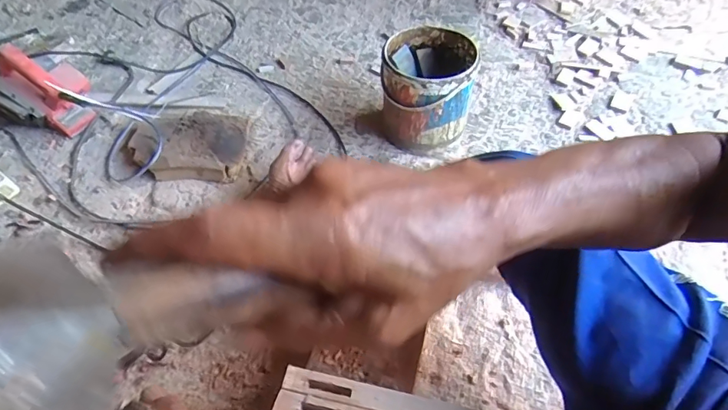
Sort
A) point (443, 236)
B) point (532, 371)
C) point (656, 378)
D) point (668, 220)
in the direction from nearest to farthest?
point (443, 236)
point (668, 220)
point (656, 378)
point (532, 371)

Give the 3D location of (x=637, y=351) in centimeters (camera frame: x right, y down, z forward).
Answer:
(26.9, 14.4, 45.2)

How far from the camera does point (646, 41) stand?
117.9 cm

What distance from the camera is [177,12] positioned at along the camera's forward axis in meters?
1.262

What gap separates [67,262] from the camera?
0.834 m

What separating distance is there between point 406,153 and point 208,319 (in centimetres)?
82.4

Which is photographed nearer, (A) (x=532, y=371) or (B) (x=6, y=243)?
(A) (x=532, y=371)

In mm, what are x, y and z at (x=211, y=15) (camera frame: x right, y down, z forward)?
(-413, -513, 1247)

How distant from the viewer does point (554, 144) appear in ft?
3.231

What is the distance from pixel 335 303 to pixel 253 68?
104.6cm

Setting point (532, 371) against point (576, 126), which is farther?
point (576, 126)

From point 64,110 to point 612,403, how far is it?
108.7 cm

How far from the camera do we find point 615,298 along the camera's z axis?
47.8 centimetres

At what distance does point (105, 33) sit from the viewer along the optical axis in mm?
1212

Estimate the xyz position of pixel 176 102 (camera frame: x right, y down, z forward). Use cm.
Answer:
(-42.6, -23.2, 104.3)

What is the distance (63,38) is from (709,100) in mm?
1602

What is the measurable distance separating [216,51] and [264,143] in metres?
0.355

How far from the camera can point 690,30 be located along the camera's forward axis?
1195mm

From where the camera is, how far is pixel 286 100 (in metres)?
1.057

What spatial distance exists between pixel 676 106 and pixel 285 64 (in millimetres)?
919

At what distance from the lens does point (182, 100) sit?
104.6cm

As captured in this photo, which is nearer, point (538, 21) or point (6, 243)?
point (6, 243)

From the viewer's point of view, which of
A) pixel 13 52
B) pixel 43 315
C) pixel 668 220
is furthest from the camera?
pixel 13 52
